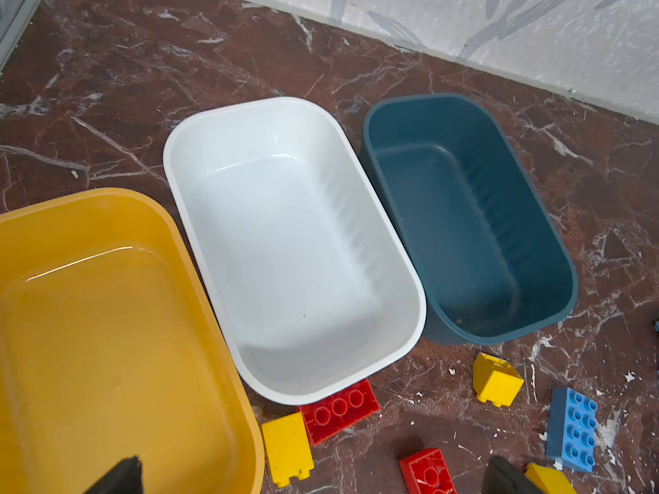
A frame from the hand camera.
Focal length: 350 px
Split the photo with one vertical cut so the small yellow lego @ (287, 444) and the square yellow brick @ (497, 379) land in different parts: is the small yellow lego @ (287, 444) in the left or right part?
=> left
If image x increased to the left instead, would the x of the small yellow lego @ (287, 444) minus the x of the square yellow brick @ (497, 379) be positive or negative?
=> positive
